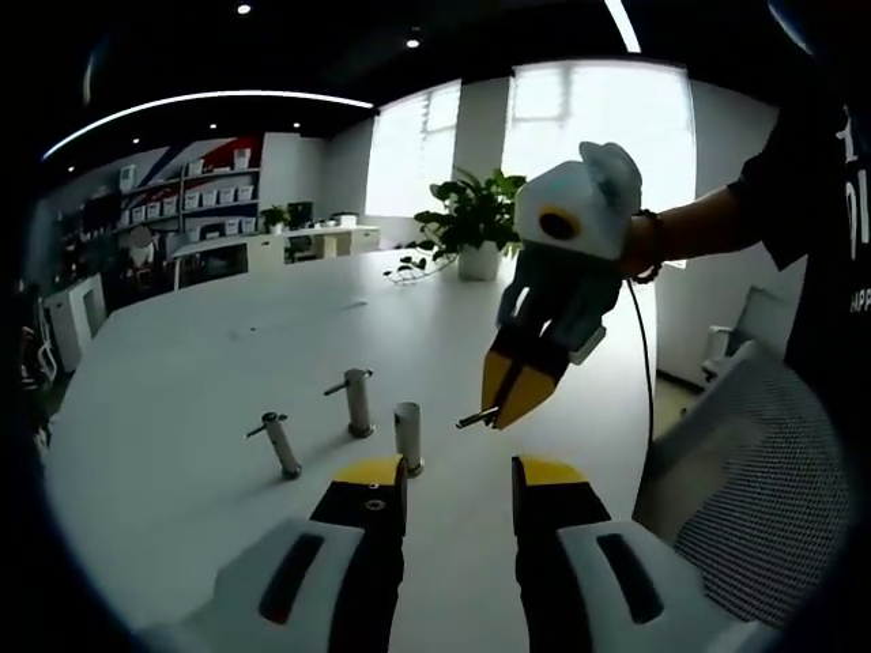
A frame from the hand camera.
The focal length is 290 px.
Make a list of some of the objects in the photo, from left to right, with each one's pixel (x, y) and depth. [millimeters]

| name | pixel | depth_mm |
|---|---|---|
| white storage box | [226, 195] | 3266 |
| white storage box | [241, 157] | 3199 |
| green potted plant | [274, 216] | 2626 |
| metal cylinder | [290, 467] | 187 |
| metal cylinder | [361, 425] | 248 |
| metal cylinder | [406, 415] | 195 |
| green potted plant | [474, 226] | 797 |

